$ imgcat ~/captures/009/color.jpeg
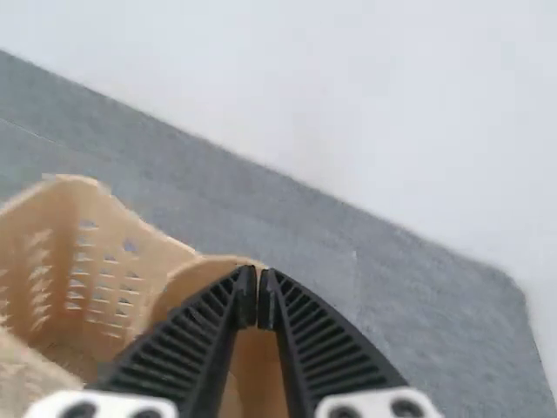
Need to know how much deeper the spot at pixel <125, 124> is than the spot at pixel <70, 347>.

~15 cm

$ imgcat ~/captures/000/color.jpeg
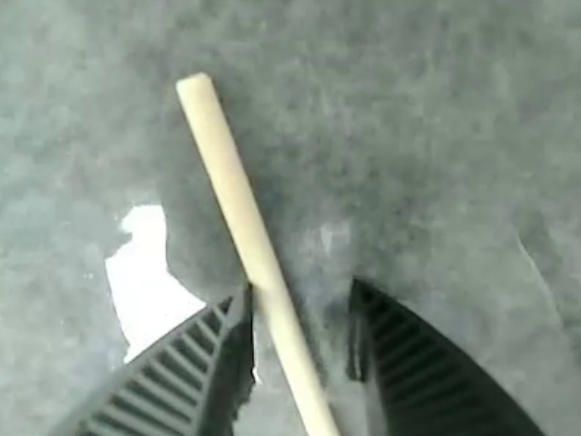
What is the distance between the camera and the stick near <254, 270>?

~11 cm

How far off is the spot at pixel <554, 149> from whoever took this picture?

~11 cm

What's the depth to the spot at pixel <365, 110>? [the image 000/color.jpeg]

~10 cm

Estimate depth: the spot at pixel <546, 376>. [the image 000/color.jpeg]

~12 cm

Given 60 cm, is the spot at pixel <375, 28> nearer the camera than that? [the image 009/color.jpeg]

Yes

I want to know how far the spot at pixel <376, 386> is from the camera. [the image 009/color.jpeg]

~8 cm

